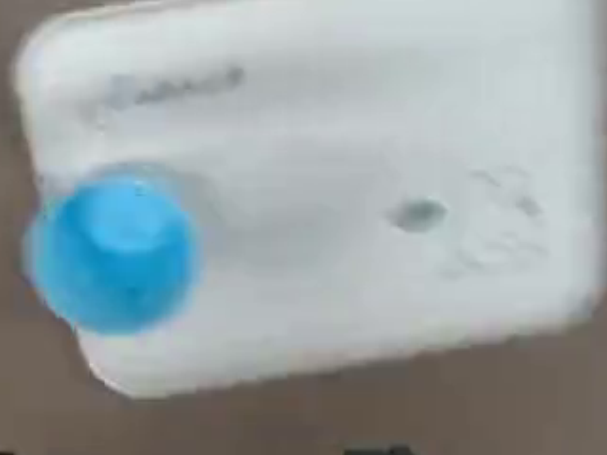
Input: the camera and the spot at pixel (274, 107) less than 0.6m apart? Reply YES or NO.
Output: YES
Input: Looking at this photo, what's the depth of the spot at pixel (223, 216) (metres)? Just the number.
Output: 0.413
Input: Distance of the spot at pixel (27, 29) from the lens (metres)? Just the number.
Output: 0.369
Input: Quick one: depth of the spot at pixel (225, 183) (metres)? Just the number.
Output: 0.408
